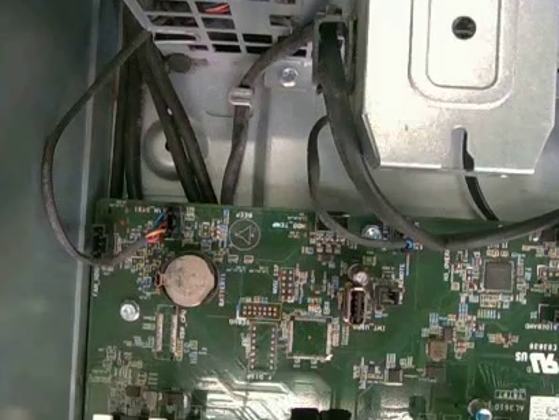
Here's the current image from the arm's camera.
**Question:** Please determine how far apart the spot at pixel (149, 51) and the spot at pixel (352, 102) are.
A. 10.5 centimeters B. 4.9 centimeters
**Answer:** A

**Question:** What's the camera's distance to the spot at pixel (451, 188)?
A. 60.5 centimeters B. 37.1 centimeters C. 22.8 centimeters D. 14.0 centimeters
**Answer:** C

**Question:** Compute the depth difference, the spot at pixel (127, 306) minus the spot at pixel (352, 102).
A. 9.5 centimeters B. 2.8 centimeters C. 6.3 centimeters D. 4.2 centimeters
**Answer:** C

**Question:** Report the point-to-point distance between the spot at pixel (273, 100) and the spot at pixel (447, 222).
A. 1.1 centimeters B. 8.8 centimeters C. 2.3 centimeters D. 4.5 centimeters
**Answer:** B

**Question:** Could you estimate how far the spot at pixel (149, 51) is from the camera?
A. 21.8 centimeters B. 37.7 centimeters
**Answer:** A

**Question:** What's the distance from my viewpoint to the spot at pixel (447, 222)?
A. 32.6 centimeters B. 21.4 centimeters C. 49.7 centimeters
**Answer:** B

